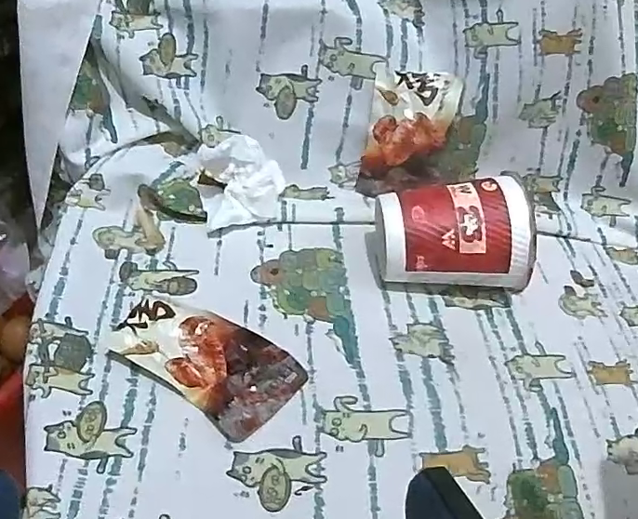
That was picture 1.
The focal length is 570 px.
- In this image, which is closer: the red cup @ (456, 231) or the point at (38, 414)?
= point at (38, 414)
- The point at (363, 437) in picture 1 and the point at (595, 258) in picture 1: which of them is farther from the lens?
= point at (595, 258) in picture 1
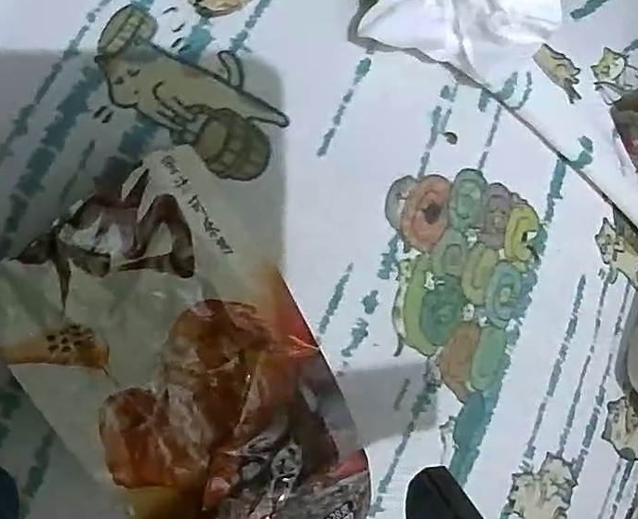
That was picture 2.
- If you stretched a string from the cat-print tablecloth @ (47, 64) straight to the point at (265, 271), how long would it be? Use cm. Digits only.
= 7.6
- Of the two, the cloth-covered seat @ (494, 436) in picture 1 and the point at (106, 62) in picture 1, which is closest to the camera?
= cloth-covered seat @ (494, 436) in picture 1
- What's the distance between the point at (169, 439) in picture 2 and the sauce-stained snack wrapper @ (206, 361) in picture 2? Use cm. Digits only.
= 2.0
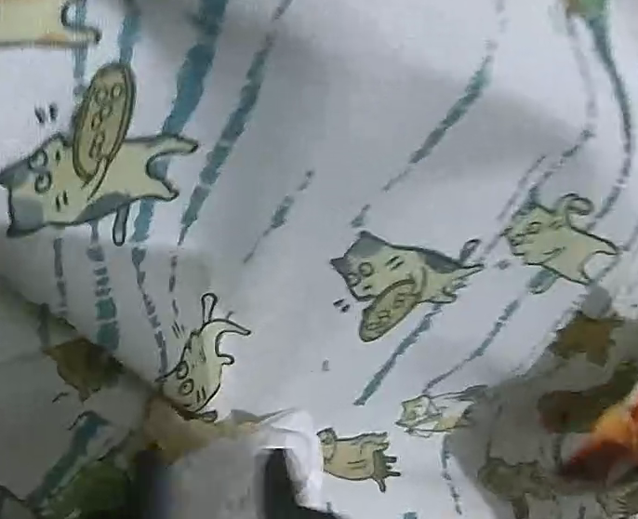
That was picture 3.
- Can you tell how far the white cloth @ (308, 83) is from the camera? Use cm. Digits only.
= 11.8
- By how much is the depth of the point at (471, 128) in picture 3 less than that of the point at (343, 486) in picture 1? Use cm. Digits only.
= 15.1
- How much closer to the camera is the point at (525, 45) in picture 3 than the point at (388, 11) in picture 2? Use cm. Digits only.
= 3.0
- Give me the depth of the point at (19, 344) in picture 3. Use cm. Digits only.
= 14.1
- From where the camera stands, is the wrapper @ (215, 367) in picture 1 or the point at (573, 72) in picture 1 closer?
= wrapper @ (215, 367) in picture 1
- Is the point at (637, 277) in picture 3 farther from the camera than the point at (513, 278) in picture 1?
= no
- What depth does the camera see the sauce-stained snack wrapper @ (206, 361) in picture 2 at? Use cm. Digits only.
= 12.6
